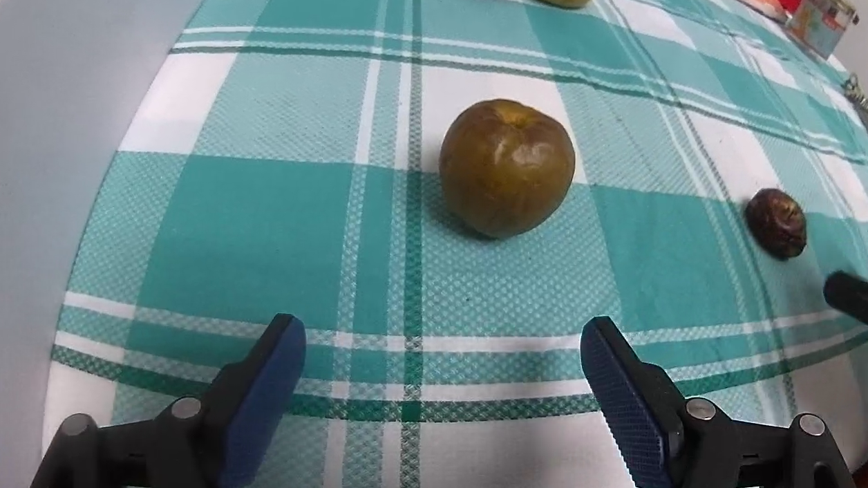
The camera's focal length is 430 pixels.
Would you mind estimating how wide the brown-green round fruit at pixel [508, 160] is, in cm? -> Probably around 4.5 centimeters.
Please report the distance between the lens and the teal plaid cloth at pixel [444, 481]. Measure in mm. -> The teal plaid cloth at pixel [444, 481] sits about 107 millimeters away.
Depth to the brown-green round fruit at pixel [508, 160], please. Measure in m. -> Looks like 0.131 meters.
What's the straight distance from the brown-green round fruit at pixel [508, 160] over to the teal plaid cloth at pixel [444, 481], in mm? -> roughly 100 millimeters
